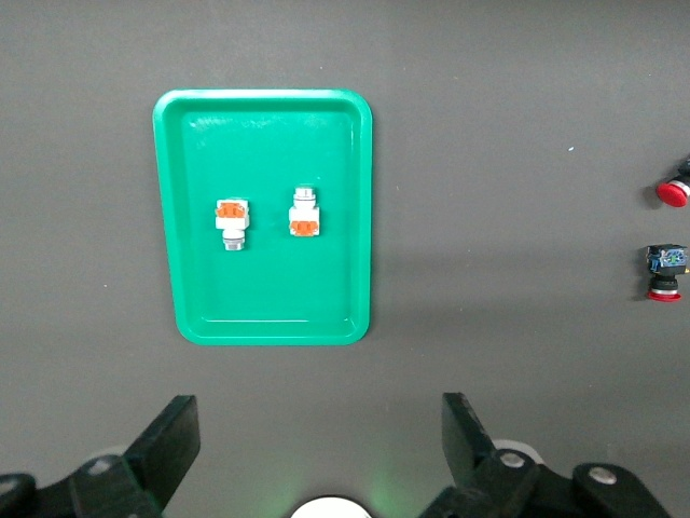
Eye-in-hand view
Question: Which way is the green tray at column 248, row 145 from the gripper, left or right? Tell me briefly.
Answer: For the green tray, it's left.

Question: What up/down adjustment of the end effector, in its own frame, centers it on the green tray? No need to be exact. Tell me briefly.
Answer: I'd say 180 mm up.

Question: What is the forward (approach-axis) distance from the jaw tips to the green tray? No need to be exact. Tell me briefly.
Answer: The green tray: 387 mm.

